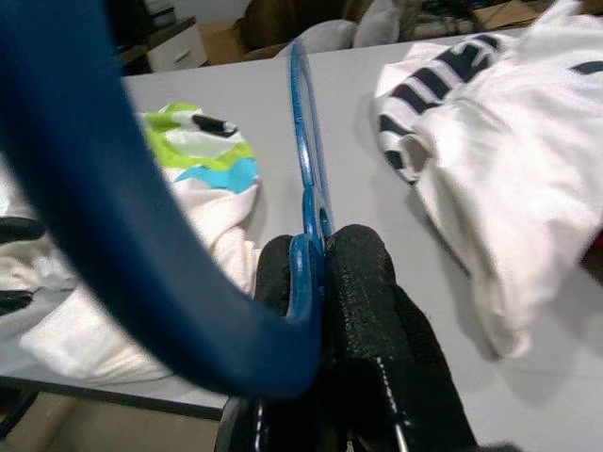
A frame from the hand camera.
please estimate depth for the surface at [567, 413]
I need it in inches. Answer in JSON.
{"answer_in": 7.4}
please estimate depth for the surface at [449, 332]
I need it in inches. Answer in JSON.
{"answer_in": 8.8}
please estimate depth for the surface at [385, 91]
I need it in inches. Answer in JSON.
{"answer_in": 16.4}
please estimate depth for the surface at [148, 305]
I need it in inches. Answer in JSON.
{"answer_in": 1.8}
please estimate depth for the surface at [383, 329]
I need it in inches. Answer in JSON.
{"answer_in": 2.4}
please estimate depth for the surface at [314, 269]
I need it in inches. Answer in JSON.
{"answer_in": 3.0}
